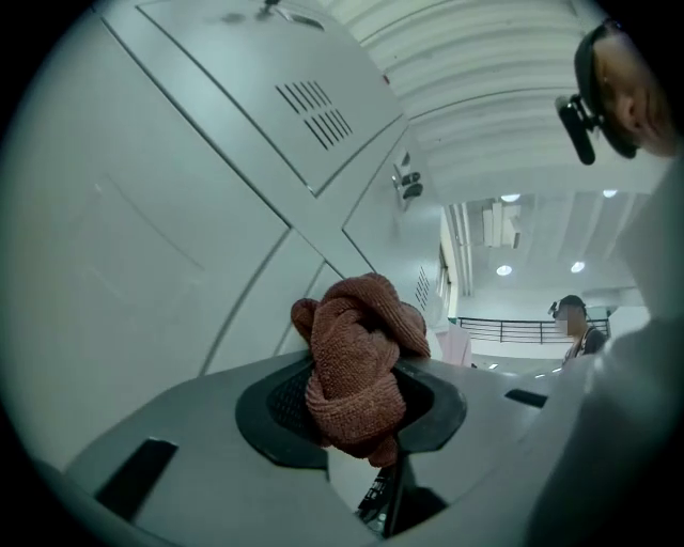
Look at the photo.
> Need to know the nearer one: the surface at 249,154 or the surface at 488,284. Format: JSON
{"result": "surface at 249,154"}
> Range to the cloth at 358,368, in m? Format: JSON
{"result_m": 0.070}
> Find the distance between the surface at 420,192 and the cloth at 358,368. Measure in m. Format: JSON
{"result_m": 0.193}
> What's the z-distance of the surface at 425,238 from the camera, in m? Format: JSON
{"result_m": 0.301}
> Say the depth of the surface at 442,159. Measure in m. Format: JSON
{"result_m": 1.021}
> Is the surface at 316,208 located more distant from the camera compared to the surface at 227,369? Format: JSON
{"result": true}
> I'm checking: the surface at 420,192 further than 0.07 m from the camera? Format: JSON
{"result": true}
